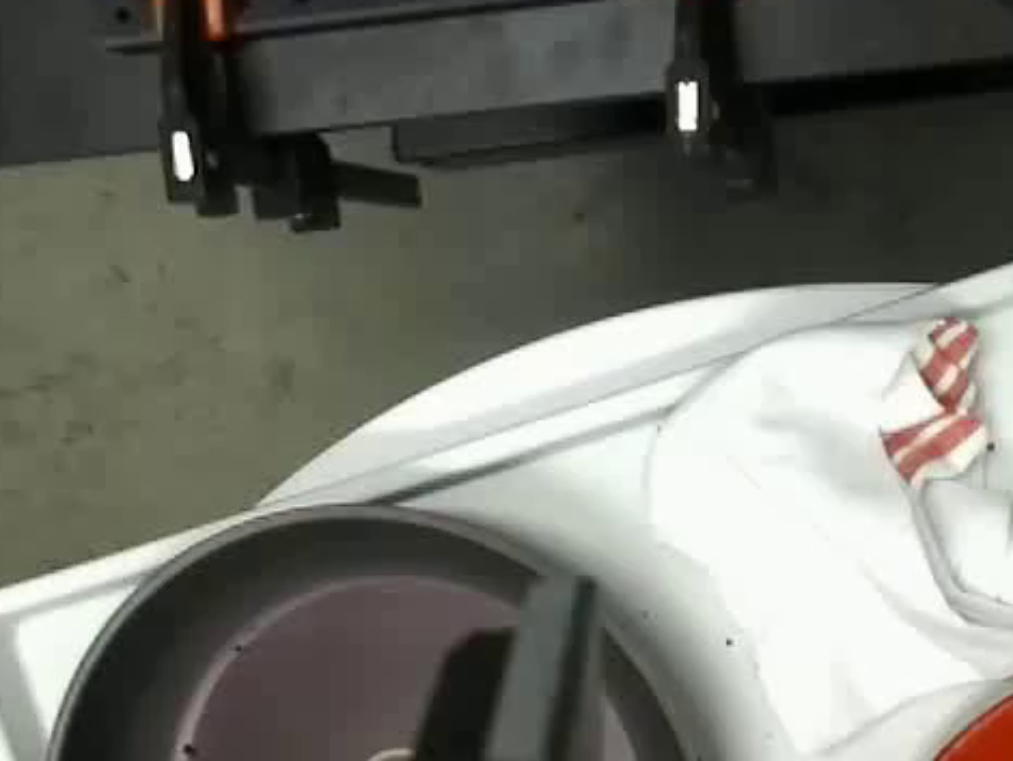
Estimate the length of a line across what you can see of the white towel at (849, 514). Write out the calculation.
Physical size ≈ 16.3 cm
Edge pixels: (779, 341), (922, 693)
Apparent size = √((922 − 779)² + (693 − 341)²) = 380 px
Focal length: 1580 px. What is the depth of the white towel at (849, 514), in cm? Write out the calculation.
Depth = focal length × physical size ÷ apparent size = 1580 × 16.3 ÷ 380 = 67.8 cm
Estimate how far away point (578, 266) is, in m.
1.53
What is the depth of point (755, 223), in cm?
149.1
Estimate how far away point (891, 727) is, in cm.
71.4
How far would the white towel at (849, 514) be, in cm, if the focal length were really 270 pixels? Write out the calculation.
Depth = focal length × physical size ÷ apparent size = 270 × 16.3 ÷ 380 = 11.6 cm
